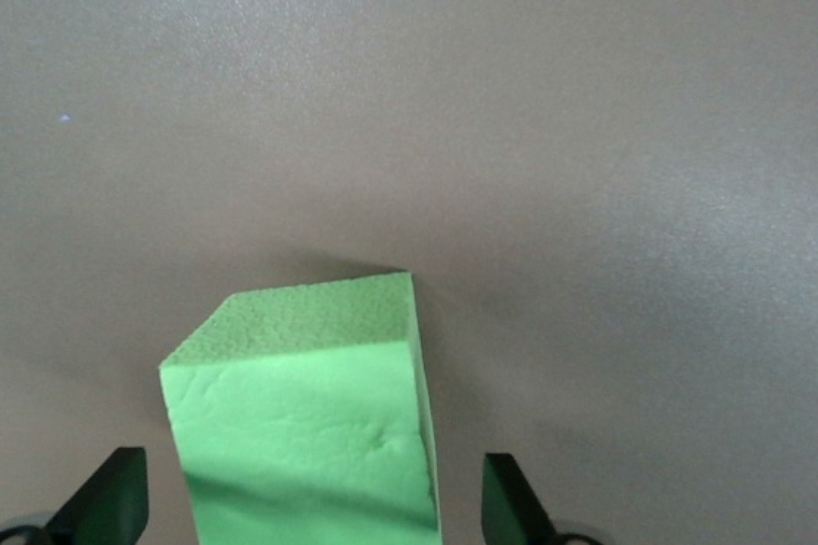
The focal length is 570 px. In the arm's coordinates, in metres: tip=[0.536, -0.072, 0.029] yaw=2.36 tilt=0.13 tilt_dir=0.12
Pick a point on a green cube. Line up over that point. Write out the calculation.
Green cube: pixel (305, 433)
Where the gripper would land: (316, 481)
Offset right in the image ≈ 0.002 m
Offset up in the image ≈ 0.028 m
Image right, in the arm's axes = (cos(yaw), sin(yaw)) = (cos(2.36), sin(2.36)) = (-0.710, 0.704)
Image up, in the arm's axes = (-sin(yaw), cos(yaw)) = (-0.704, -0.710)
Move = offset right × image right + offset up × image up = 0.002 × (-0.710, 0.704) + 0.028 × (-0.704, -0.710) = (-0.021, -0.018) m
Goal = tip + move = (0.536, -0.072) + (-0.021, -0.018) = (0.515, -0.090) m
Distance to move = √((-0.021)² + (-0.018)²) = 0.028 m
Lined up before the move (within 0.02 m)? 0.028 ≥ 0.02, so no
